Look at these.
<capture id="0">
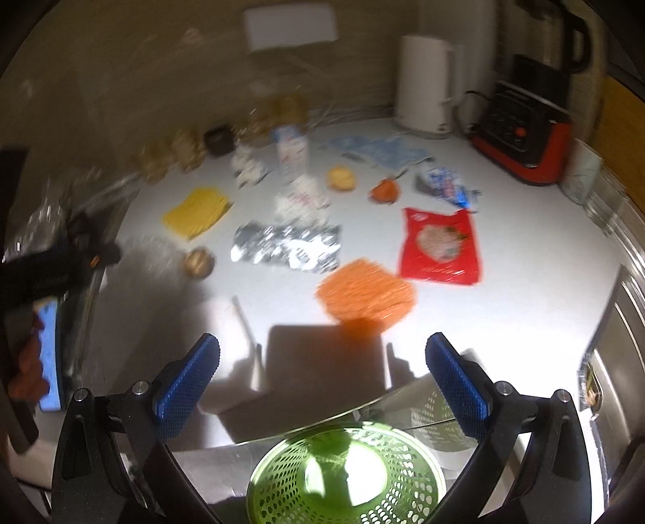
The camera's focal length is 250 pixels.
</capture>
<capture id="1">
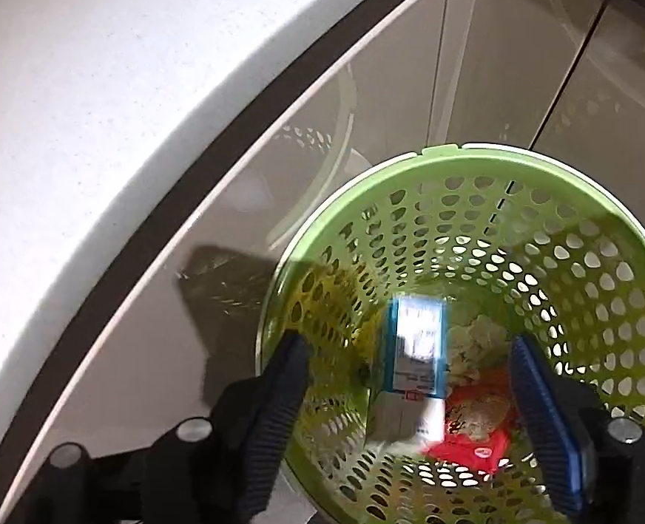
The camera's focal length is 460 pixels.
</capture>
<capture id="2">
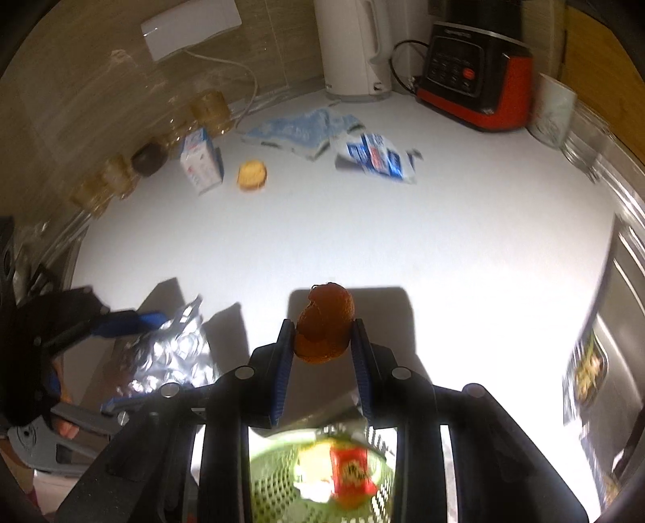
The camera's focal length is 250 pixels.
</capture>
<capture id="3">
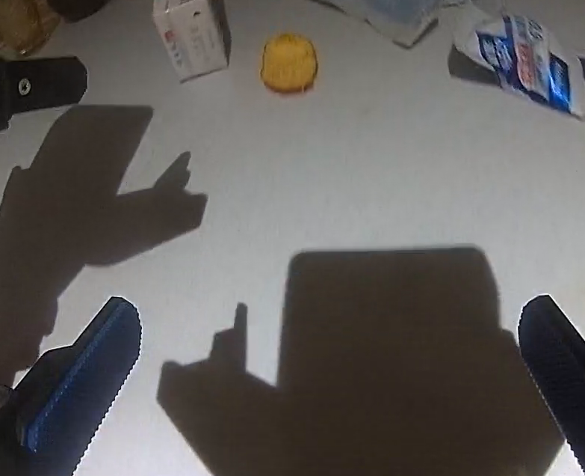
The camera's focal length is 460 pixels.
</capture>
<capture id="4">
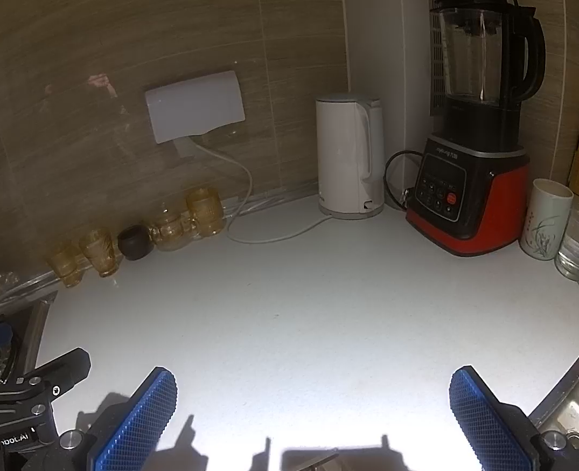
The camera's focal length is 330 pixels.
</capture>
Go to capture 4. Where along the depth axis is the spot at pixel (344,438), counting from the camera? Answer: 29.7 centimeters, roughly.
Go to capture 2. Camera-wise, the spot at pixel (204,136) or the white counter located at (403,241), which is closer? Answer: Pretty sure it's the white counter located at (403,241).
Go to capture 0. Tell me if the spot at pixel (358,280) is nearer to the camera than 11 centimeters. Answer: No
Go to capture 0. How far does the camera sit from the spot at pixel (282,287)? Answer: 24.7 centimeters, roughly.
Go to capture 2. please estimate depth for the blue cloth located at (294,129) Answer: Estimated at 35.0 centimeters.
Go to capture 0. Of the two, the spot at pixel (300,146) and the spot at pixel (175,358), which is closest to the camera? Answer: I'd say the spot at pixel (175,358).
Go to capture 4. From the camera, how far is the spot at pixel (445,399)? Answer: I'd estimate 31.5 centimeters.
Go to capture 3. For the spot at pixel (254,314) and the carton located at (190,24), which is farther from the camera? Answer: Probably the carton located at (190,24).
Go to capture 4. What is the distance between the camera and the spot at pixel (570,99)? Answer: Looks like 43.5 centimeters.
